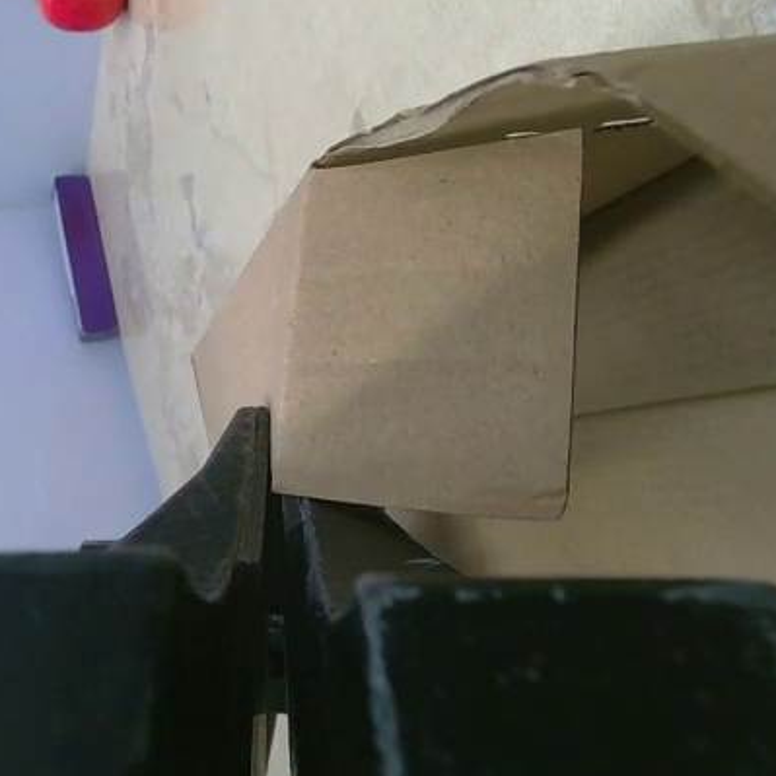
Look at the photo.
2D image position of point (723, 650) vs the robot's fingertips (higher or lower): lower
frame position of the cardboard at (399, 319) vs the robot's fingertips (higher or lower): higher
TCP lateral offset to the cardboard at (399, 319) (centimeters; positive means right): 1.7
